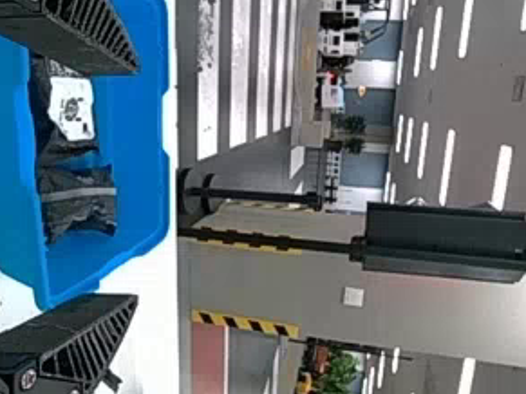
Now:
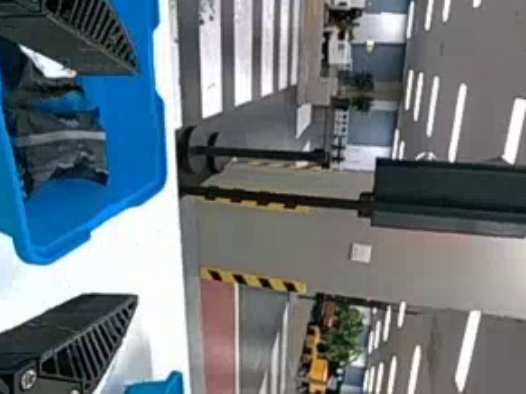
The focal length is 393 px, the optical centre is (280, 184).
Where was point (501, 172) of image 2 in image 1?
[489, 218]
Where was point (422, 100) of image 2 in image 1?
[412, 144]
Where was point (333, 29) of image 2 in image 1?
[326, 75]
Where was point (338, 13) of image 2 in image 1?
[331, 60]
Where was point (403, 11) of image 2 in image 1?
[393, 59]
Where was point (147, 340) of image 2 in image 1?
[140, 384]
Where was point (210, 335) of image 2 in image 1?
[199, 380]
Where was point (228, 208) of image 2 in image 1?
[220, 250]
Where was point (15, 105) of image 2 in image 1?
[39, 166]
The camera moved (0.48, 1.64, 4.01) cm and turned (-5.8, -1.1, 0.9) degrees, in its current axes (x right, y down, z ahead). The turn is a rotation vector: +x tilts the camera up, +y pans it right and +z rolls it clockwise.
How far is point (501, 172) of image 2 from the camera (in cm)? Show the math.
In image 1: (489, 218)
Lens distortion: small
Corrected for the turn = (489, 218) rotated by (5.8, 1.1, -0.9) degrees = (498, 175)
Disparity in x = 498 - 501 = -3 px, too small to triangulate
Depth by eye ≈ 170.5 cm
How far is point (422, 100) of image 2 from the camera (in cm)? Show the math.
In image 1: (412, 144)
Lens distortion: small
Corrected for the turn = (412, 144) rotated by (5.8, 1.1, -0.9) degrees = (422, 101)
Disparity in y = 101 - 100 = 1 px, too small to triangulate
Depth by eye ≈ 938.4 cm
